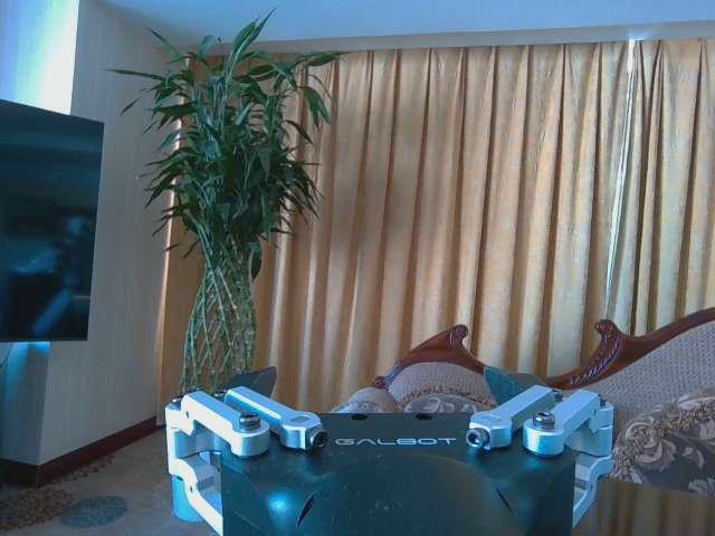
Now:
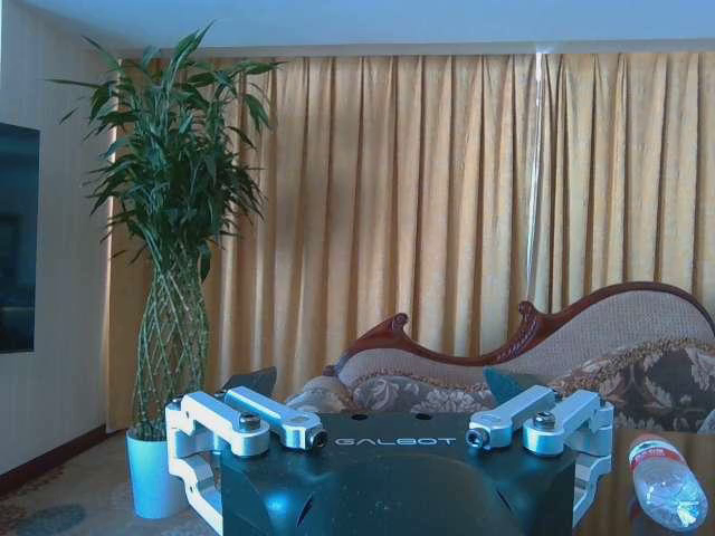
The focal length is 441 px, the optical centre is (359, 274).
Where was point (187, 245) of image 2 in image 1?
[238, 241]
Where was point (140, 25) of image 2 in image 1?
[205, 19]
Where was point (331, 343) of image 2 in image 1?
[383, 352]
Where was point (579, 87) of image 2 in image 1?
[680, 78]
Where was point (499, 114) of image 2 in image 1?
[582, 109]
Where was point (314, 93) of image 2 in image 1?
[377, 87]
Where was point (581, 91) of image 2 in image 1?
[682, 82]
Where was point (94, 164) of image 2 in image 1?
[152, 157]
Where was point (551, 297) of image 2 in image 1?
[634, 317]
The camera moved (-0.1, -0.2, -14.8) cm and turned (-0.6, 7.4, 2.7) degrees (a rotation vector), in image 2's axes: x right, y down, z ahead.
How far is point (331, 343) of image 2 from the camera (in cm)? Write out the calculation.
In image 1: (383, 352)
Lens distortion: small
Corrected for the turn = (383, 352) rotated by (0.6, -7.4, -2.7) degrees = (330, 347)
Shift in y = 347 − 343 = 4 px, too small to triangulate
Estimated depth ≈ 262.3 cm
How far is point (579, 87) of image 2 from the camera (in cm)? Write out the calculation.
In image 1: (680, 78)
Lens distortion: small
Corrected for the turn = (680, 78) rotated by (0.6, -7.4, -2.7) degrees = (593, 75)
Shift in x = 593 − 579 = 14 px
Pixels from centre = 593 − 359 = 234 px
Depth = (focal length × move right − pixels from centre × move ahead) ÷ shift = (441 × (-0.1) − 234 × (-14.8)) ÷ 14 = (-44.1 − (-3463.2)) ÷ 14 = 3419.1 ÷ 14 = 244.2 cm
